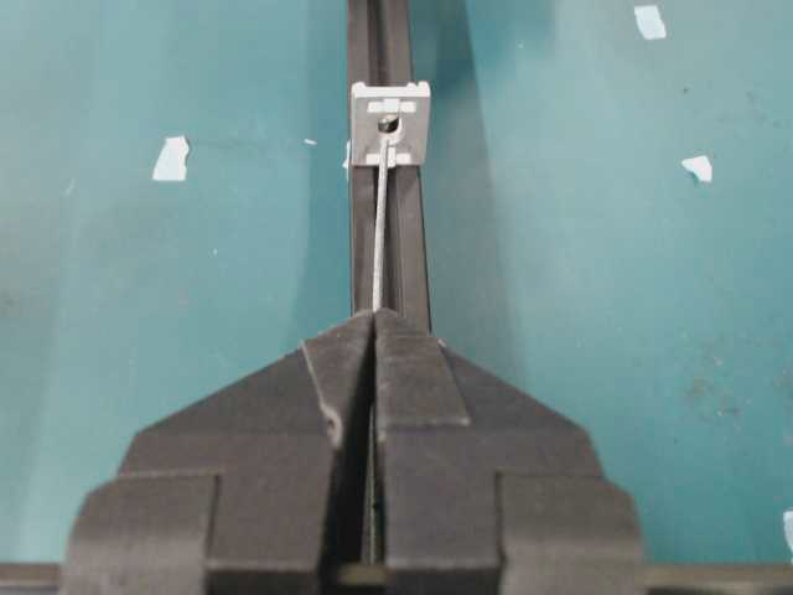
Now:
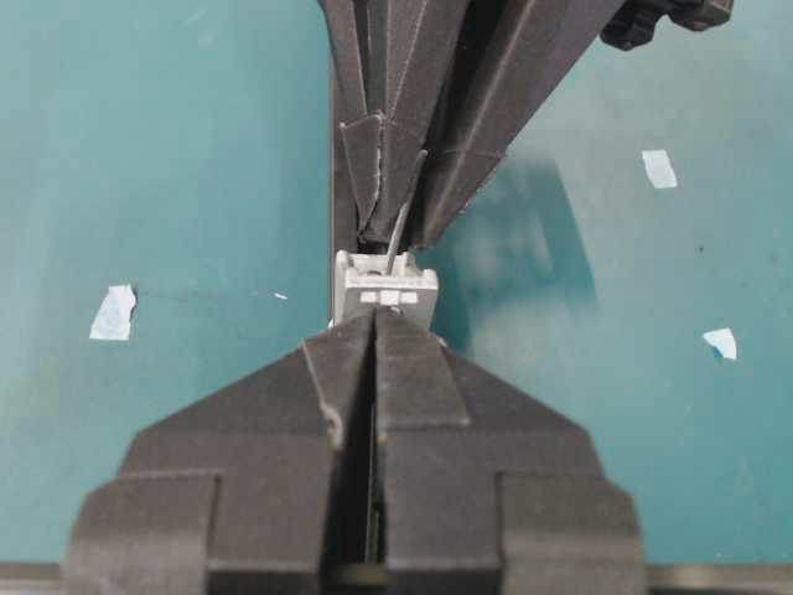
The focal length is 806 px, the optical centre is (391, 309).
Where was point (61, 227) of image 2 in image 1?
[122, 92]
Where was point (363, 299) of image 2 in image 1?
[370, 109]
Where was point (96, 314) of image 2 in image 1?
[155, 161]
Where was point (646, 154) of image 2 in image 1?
[637, 9]
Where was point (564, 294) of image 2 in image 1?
[557, 132]
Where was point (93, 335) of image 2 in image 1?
[154, 176]
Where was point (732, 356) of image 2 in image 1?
[708, 179]
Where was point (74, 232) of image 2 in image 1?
[134, 96]
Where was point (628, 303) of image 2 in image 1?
[615, 137]
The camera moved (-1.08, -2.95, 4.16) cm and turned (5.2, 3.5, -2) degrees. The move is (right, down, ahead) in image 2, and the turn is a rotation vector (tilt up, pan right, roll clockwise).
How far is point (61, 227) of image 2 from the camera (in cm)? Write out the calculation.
Match in image 1: (122, 92)
Lens distortion: small
Without the rotation = (122, 92) rotated by (-5.2, -3.5, 2) degrees = (79, 155)
Parallax in y = 155 - 227 = -72 px
Pixels from centre = 155 - 309 = -154 px
Depth = (focal length * move down - pixels from centre * move ahead) / parallax = (806 * (-2.95) - (-154) * 4.16) / (-72) = (-2377.7 - (-640.64)) / (-72) = -1737.06 / (-72) = 24.1 cm
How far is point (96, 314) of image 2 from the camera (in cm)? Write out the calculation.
Match in image 1: (155, 161)
Lens distortion: small
Without the rotation = (155, 161) rotated by (-5.2, -3.5, 2) degrees = (108, 224)
Parallax in y = 224 - 314 = -90 px
Pixels from centre = 224 - 309 = -85 px
Depth = (focal length * move down - pixels from centre * move ahead) / parallax = (806 * (-2.95) - (-85) * 4.16) / (-90) = (-2377.7 - (-353.6)) / (-90) = -2024.1 / (-90) = 22.5 cm
